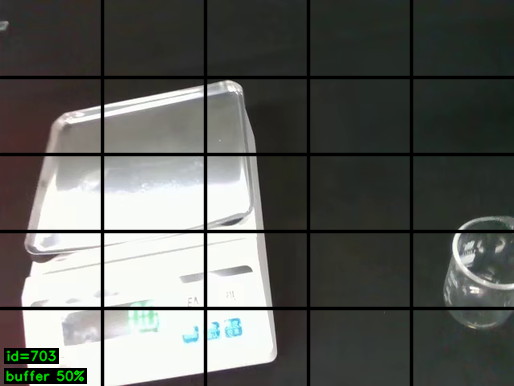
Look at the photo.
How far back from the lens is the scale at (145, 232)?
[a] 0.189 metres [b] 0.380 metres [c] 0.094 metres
[b]

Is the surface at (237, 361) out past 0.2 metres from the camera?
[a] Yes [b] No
[a]

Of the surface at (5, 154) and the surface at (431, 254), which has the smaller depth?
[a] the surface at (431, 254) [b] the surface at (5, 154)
[a]

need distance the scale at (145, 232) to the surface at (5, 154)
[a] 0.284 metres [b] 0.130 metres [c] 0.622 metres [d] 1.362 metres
[a]

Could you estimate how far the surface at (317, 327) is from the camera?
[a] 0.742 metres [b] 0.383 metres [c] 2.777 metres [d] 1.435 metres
[b]

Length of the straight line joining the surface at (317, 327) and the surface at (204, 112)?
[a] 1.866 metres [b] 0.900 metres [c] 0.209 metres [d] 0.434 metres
[c]

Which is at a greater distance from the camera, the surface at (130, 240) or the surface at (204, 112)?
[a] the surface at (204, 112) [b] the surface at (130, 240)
[a]

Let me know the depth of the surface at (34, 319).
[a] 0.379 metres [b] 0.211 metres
[a]

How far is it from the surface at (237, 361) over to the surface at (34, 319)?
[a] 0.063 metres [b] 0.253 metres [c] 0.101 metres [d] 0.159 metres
[d]

